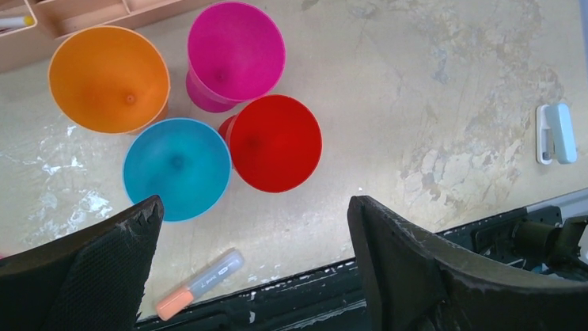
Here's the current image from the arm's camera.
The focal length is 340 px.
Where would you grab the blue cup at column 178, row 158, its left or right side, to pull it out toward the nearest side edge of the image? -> Left
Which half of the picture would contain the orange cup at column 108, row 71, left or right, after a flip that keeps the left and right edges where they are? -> Left
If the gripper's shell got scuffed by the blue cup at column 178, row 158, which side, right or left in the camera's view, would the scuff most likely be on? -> Left
